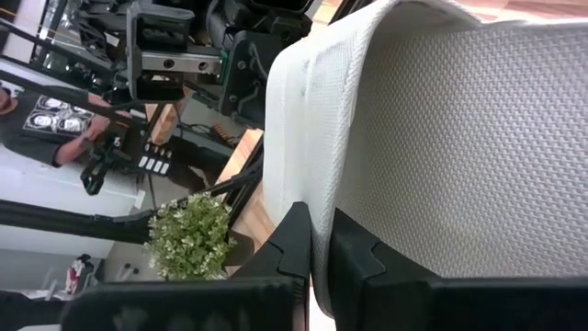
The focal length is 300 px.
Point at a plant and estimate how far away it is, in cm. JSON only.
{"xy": [188, 247], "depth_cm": 52.9}
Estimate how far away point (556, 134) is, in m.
0.09
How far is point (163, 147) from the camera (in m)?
1.72
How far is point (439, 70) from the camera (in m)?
0.11
